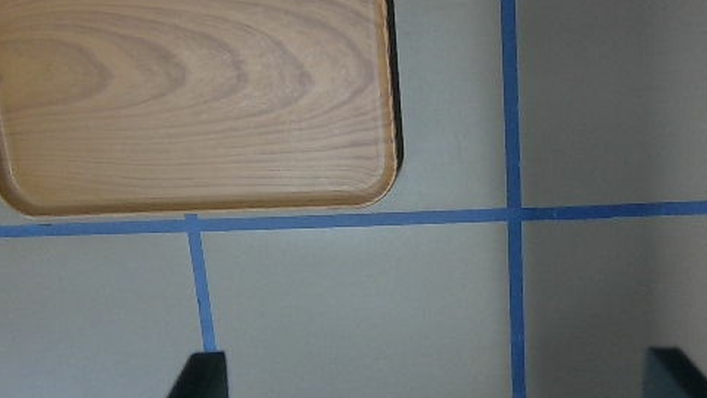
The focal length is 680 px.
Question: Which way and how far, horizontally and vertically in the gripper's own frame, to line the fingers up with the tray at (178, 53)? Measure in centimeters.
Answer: 15.6 left, 6.9 up

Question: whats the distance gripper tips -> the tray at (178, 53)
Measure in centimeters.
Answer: 37.3

